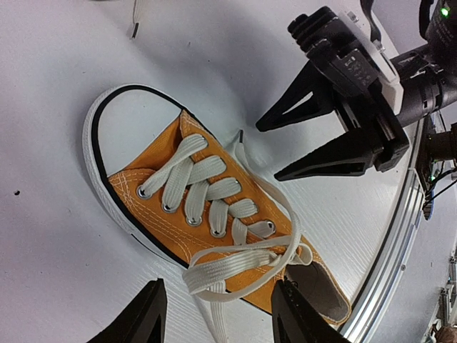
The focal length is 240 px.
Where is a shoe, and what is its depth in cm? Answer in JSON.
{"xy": [166, 180], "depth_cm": 13.6}
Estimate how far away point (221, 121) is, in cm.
20.8
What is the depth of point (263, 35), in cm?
24.2
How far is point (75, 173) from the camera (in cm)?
15.2
